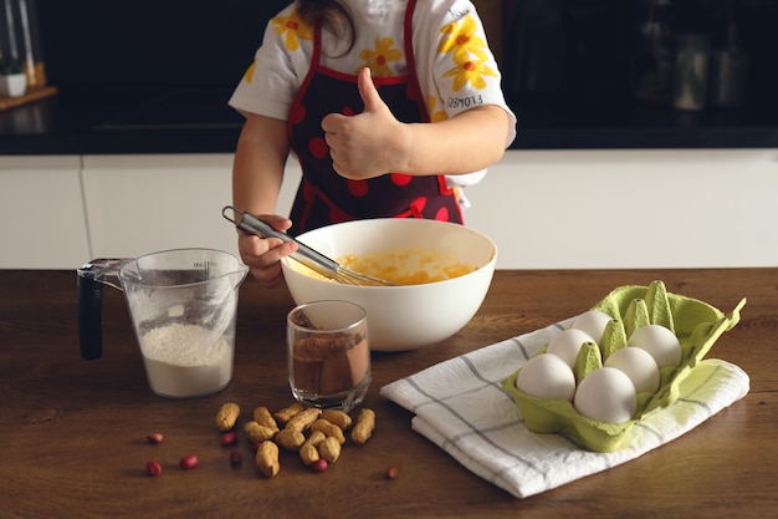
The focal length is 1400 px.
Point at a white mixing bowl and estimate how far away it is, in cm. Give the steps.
Pixel: (400, 303)
Endpoints: (281, 265), (487, 288)
Apparent size = sqrt((487 - 281)^2 + (288 - 265)^2) = 207 px
Physical size: about 22.2 cm
Depth = focal length * physical size / apparent size = 1400 * 22.2 / 207 = 150.1 cm
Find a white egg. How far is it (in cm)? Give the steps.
Pixel: (607, 396)
Endpoints: (577, 390), (636, 402)
Apparent size = sqrt((636 - 577)^2 + (402 - 390)^2) = 60 px
Physical size: about 5.6 cm
Depth = focal length * physical size / apparent size = 1400 * 5.6 / 60 = 130.7 cm
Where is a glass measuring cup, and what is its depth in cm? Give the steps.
Pixel: (170, 315)
Endpoints: (81, 268), (234, 349)
Apparent size = sqrt((234 - 81)^2 + (349 - 268)^2) = 173 px
Physical size: about 17.7 cm
Depth = focal length * physical size / apparent size = 1400 * 17.7 / 173 = 143.2 cm
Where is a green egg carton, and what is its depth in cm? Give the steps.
Pixel: (617, 331)
Endpoints: (535, 431), (743, 299)
Apparent size = sqrt((743 - 535)^2 + (431 - 299)^2) = 246 px
Physical size: about 24.1 cm
Depth = focal length * physical size / apparent size = 1400 * 24.1 / 246 = 137.2 cm
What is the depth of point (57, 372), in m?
1.48
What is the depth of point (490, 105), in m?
1.72
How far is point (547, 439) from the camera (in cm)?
130.1
